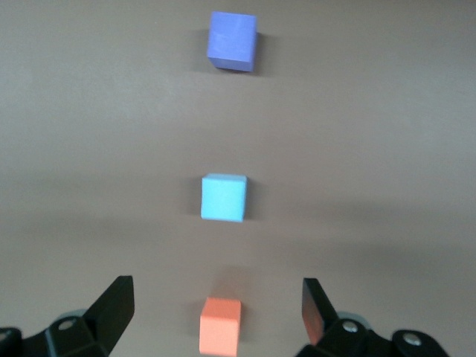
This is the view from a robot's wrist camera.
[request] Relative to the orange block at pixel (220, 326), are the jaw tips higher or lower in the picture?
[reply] The jaw tips are higher in the picture.
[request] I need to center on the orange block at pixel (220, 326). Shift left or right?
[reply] Left, judging by the image.
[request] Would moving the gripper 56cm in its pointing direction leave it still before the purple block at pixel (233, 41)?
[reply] No.
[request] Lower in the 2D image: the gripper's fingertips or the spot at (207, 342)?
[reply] In the 2D image, the spot at (207, 342) appears lower than the gripper's fingertips.
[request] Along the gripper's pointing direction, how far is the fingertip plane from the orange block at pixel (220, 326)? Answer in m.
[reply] Something like 0.271m.
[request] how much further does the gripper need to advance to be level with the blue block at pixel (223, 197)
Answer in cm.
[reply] The blue block at pixel (223, 197): 25.9cm.
